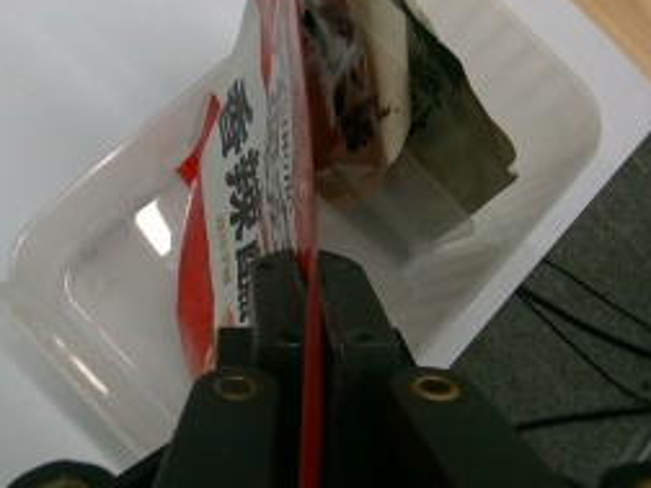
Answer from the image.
The distance from the camera to point (453,311) is 234 mm.
Comparing how far point (99,264) and point (618,331) are from the camera, the nearer is point (99,264).
Point (458,336) lies at roughly 322 mm from the camera.
